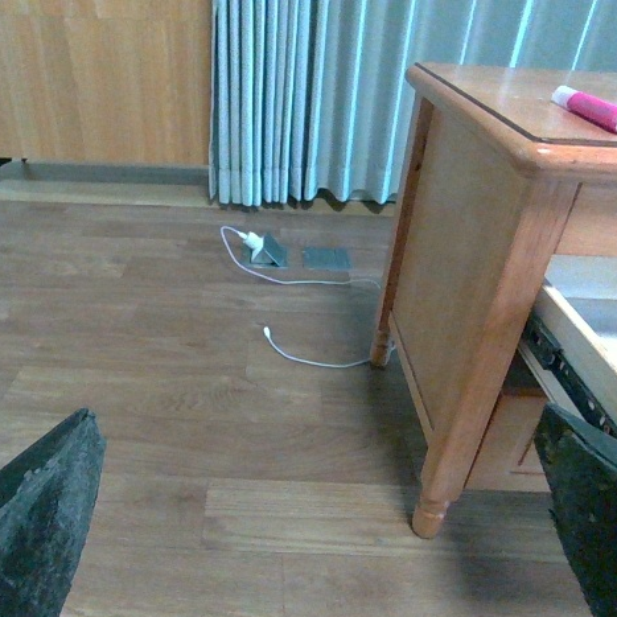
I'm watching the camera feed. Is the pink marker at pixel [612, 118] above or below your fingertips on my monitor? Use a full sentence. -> The pink marker at pixel [612, 118] appears above the fingertips in the photo.
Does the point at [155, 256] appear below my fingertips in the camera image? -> No.
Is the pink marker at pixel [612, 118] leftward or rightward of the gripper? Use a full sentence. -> Compared with the jaws, the pink marker at pixel [612, 118] is off to the right.
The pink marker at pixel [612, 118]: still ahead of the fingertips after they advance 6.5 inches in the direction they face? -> Yes
